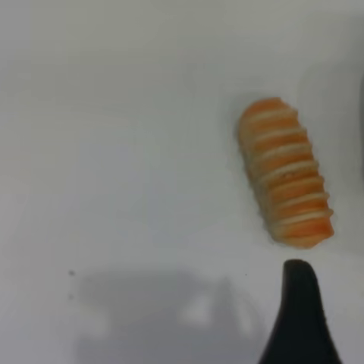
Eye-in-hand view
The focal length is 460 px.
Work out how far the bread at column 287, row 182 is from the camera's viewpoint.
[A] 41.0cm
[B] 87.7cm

[A] 41.0cm

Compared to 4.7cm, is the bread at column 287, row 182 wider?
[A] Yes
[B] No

[A] Yes

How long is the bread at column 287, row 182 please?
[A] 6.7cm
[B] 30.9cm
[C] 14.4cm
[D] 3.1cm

[C] 14.4cm

